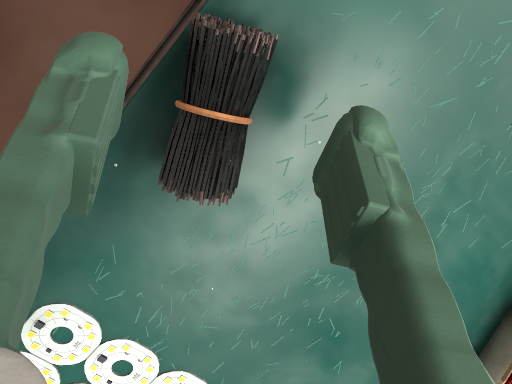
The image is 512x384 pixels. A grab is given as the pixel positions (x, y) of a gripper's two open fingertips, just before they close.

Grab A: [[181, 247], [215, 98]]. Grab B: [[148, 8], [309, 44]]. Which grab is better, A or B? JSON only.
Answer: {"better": "B", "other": "finger_hits_object"}

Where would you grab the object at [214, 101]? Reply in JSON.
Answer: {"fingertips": [[141, 89], [279, 121]]}

